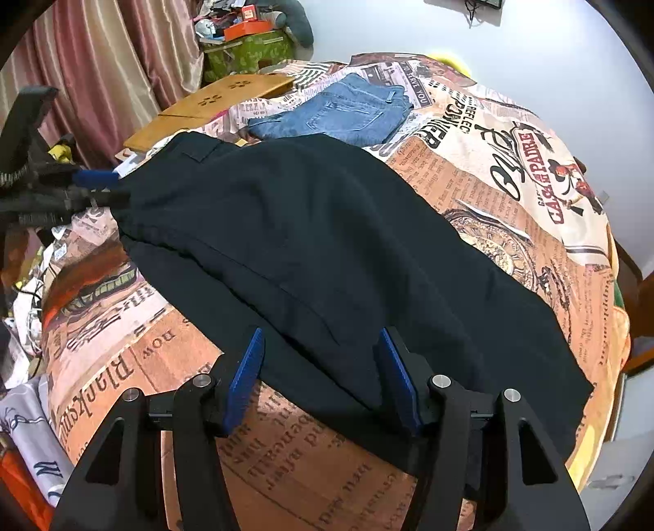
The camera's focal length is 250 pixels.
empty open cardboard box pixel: Empty open cardboard box not found.
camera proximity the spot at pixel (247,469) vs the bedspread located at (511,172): spot at pixel (247,469)
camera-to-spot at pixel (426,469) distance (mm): 42
